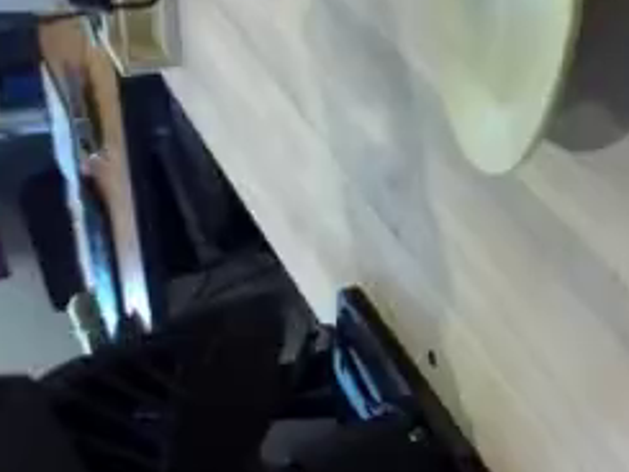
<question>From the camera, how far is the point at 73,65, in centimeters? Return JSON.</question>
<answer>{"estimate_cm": 163.7}</answer>
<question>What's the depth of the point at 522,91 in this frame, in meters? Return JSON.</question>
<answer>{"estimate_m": 0.264}</answer>
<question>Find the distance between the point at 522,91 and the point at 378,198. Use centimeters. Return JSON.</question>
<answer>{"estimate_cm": 18.0}</answer>
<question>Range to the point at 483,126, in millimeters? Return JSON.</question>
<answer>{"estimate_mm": 293}</answer>
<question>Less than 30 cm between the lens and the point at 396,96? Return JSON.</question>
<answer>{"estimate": false}</answer>
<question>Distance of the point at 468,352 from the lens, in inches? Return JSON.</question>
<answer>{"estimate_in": 15.5}</answer>
